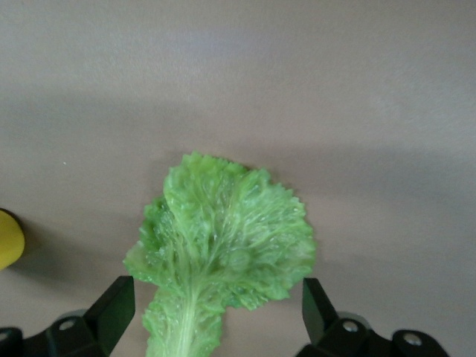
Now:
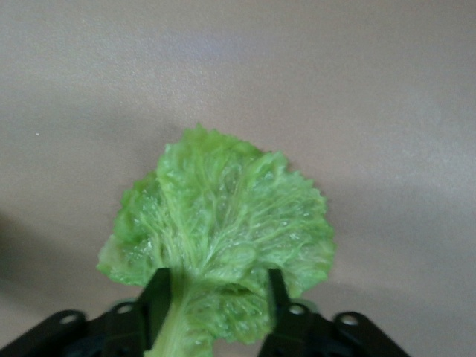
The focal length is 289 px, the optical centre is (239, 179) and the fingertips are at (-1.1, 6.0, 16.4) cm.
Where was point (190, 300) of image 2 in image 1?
[199, 293]
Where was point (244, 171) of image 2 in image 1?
[236, 187]
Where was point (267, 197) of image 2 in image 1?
[256, 207]
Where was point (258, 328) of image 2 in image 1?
[259, 299]
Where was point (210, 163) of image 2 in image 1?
[207, 182]
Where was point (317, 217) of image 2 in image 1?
[299, 220]
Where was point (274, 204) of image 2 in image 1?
[262, 212]
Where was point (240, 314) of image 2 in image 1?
[242, 291]
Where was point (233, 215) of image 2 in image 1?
[229, 224]
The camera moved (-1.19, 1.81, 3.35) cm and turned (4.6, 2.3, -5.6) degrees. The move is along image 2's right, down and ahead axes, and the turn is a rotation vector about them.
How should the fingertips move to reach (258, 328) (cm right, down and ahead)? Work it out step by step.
Match in image 1: (259, 299)
Lens distortion: small
Corrected for the turn = (259, 299) rotated by (-4.6, -2.3, 5.6) degrees = (235, 328)
Parallax in x = 235 − 258 = -23 px
Pixels from centre = 235 − 239 = -4 px
Depth = (focal length × move right − pixels from centre × move ahead) / parallax = (289 × (-1.19) − (-4) × 3.35) / (-23) = (-343.91 − (-13.4)) / (-23) = -330.51 / (-23) = 14.4 cm
Right of the camera = (x − centre x) × depth / focal length = (258 − 239) × 14.4 / 289 = 0.9 cm
Down from the camera = (y − centre y) × depth / focal length = (328 − 179) × 14.4 / 289 = 7.4 cm
From the fingertips = (right, down, depth) − fingertips = (0.9, 7.4, 14.4) − (-1.1, 6.0, 16.4) = (2.0, 1.4, -2.0) cm
Between the fingers? maybe
